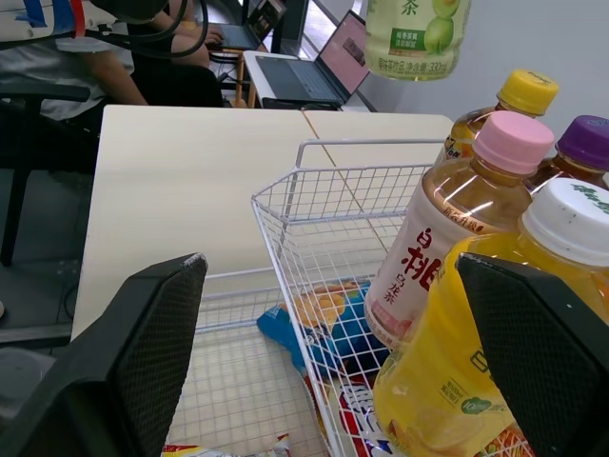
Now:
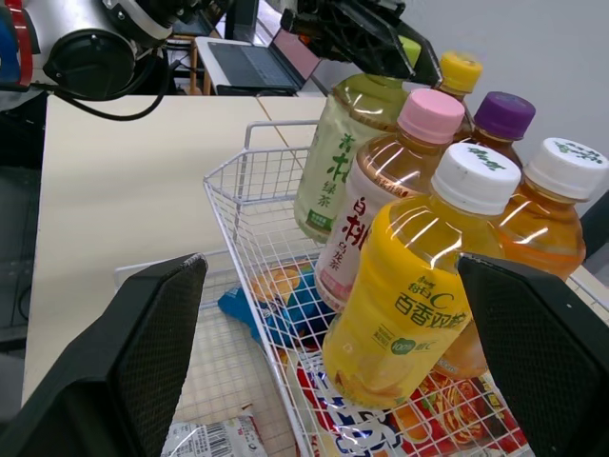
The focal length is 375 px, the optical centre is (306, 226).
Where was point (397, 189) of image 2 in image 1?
[470, 223]
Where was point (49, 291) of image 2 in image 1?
[92, 299]
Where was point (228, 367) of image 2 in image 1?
[264, 391]
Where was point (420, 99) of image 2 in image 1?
[501, 123]
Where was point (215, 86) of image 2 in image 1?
[261, 98]
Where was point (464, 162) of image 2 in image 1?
[571, 202]
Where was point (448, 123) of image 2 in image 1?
[535, 151]
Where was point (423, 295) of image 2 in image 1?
hidden
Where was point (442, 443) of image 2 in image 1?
out of view
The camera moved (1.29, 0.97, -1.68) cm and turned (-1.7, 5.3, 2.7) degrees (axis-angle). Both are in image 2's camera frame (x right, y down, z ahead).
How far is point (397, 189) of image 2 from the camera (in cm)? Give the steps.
In image 1: (470, 223)
Lens distortion: small
With the camera's turn undone = (470, 223) rotated by (1.7, -5.3, -2.7) degrees = (430, 205)
Parallax in x = 430 - 397 = 33 px
Pixels from centre = 430 - 306 = 124 px
Depth = (focal length × move right - pixels from centre × move ahead) / parallax = (375 × 1.29 - 124 × (-1.68)) / 33 = (483.75 - (-208.32)) / 33 = 692.07 / 33 = 21.0 cm
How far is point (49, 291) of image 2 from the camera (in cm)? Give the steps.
In image 1: (92, 299)
Lens distortion: small
With the camera's turn undone = (92, 299) rotated by (1.7, -5.3, -2.7) degrees = (49, 303)
Parallax in y = 303 - 291 = 12 px
Pixels from centre = 303 - 226 = 77 px
Depth = (focal length × move down - pixels from centre × move ahead) / parallax = (375 × 0.97 - 77 × (-1.68)) / 12 = (363.75 - (-129.36)) / 12 = 493.11 / 12 = 41.1 cm
